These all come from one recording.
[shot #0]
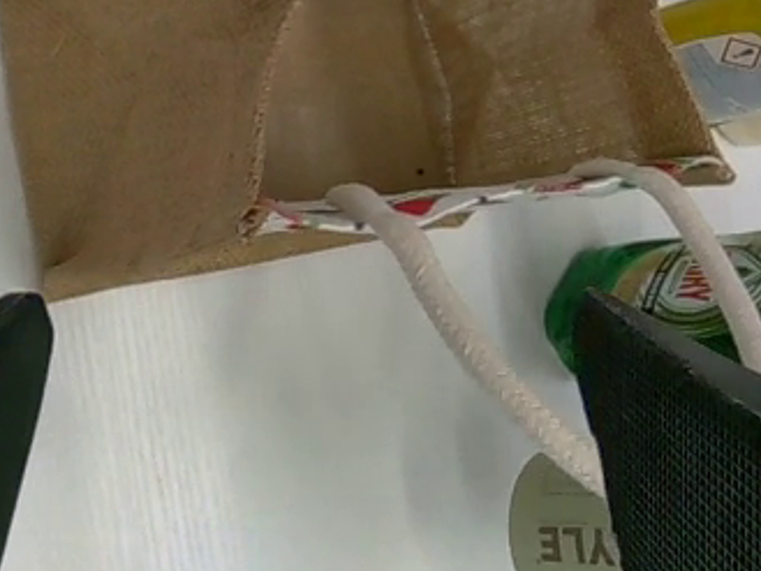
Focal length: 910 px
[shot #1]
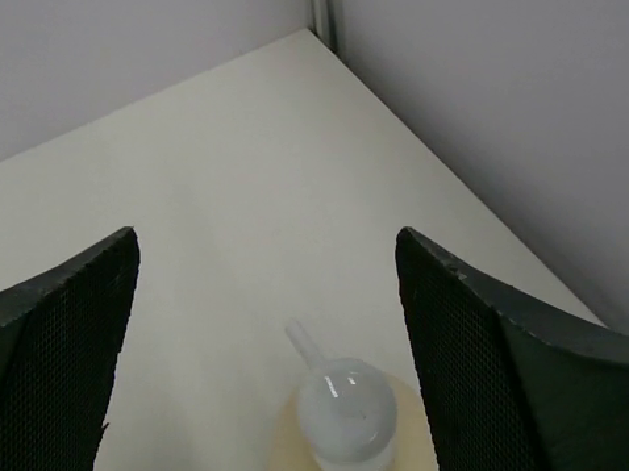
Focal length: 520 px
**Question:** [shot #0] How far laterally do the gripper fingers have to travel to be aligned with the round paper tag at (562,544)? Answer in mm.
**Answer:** Right: 101 millimetres.

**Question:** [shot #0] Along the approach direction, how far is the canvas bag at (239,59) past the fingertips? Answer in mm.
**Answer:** Roughly 106 millimetres.

